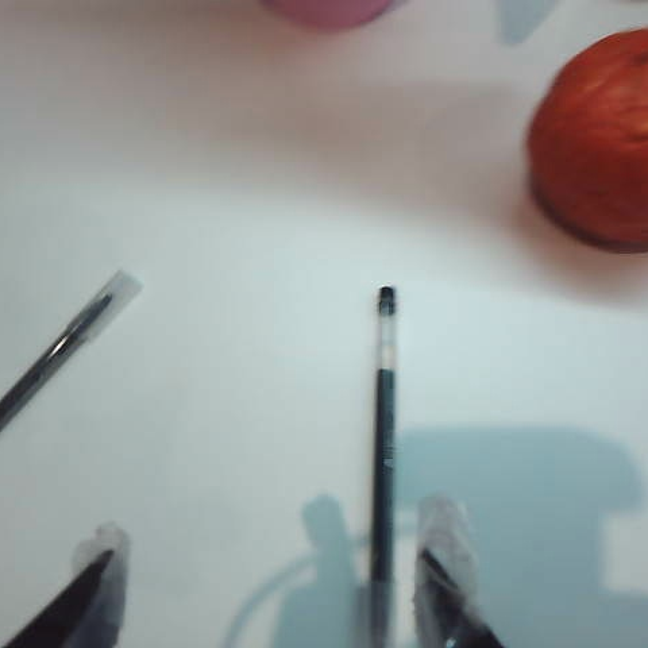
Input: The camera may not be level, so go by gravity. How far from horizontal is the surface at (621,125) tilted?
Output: 25°
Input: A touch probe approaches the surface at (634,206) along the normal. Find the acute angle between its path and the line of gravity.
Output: 86°
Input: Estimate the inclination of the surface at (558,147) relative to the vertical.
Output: 22°
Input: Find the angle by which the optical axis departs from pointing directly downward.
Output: 28°
